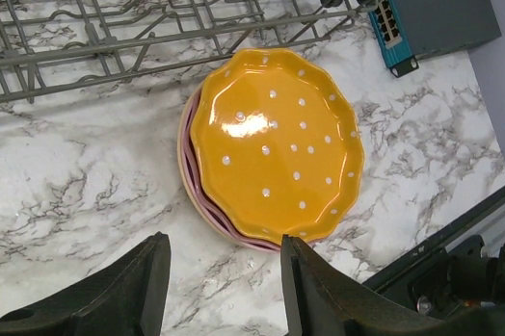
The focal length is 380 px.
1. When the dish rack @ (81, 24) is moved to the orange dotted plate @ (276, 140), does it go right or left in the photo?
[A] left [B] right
B
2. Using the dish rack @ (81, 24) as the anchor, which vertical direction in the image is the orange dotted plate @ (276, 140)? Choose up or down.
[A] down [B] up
A
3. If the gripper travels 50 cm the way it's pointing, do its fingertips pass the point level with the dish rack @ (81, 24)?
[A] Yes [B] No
A
